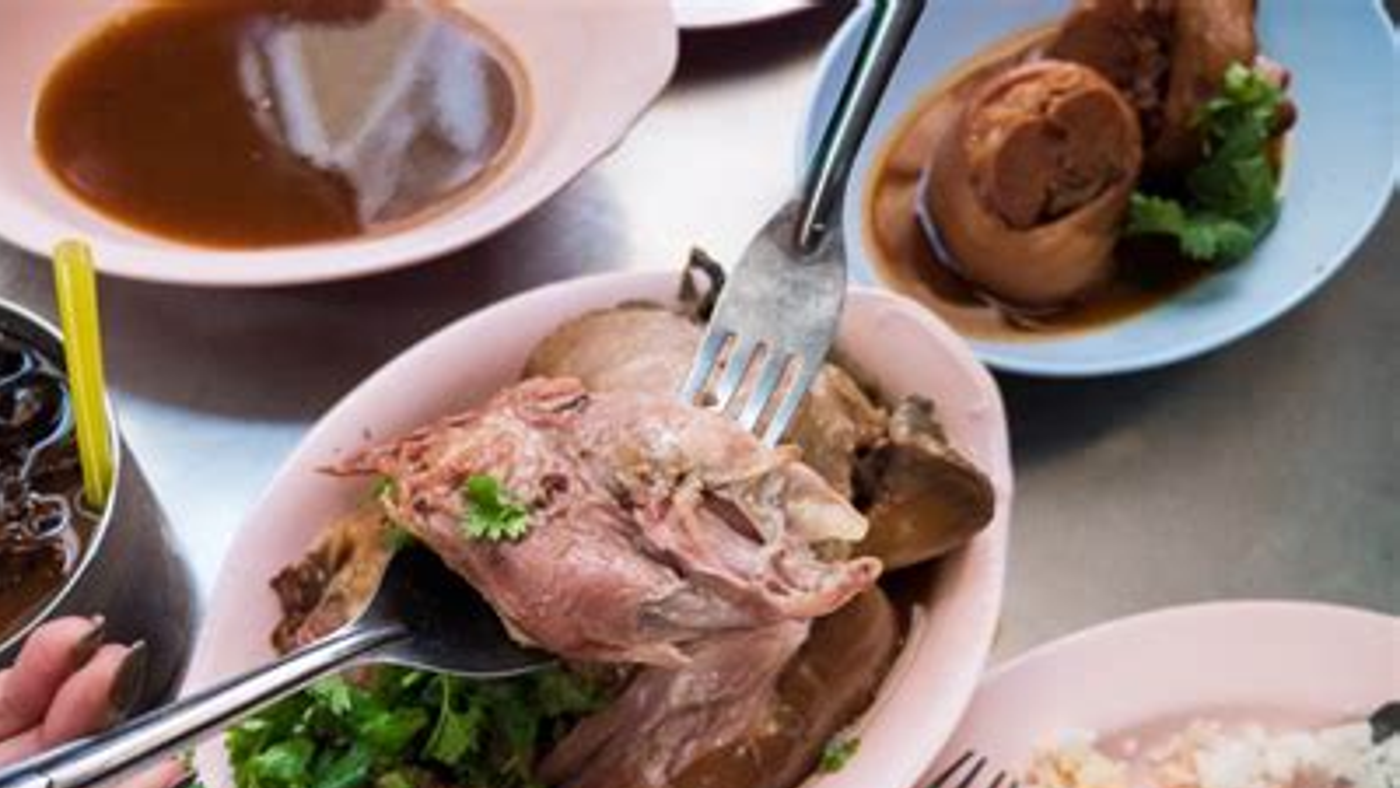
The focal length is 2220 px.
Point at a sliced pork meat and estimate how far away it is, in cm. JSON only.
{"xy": [624, 520], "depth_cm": 54.3}
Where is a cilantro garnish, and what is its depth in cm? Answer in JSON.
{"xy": [369, 779], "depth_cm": 59.0}
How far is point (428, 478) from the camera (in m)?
0.55
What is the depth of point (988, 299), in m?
0.73
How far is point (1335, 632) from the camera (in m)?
0.64
